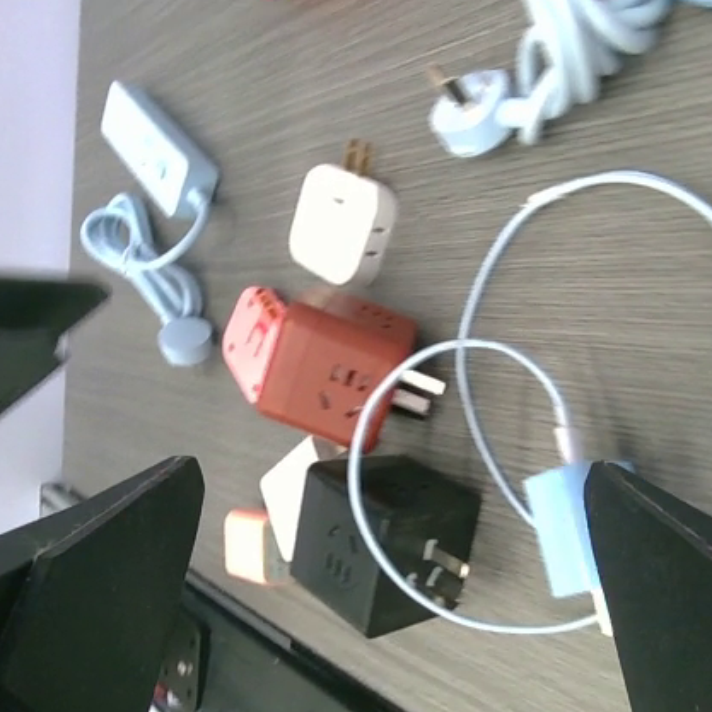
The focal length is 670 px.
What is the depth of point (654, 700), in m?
0.110
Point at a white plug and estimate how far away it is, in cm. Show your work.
Location: (344, 217)
Edge pixels: (323, 279), (368, 145)
Apparent span = √((368 − 323)² + (279 − 145)²) = 141 px
Actual span ≈ 7.5 cm
Distance from the camera = focal length × actual span ÷ apparent span = 670 × 7.5 ÷ 141 = 35.6 cm
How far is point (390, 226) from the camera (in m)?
0.346
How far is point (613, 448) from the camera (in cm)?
25.9
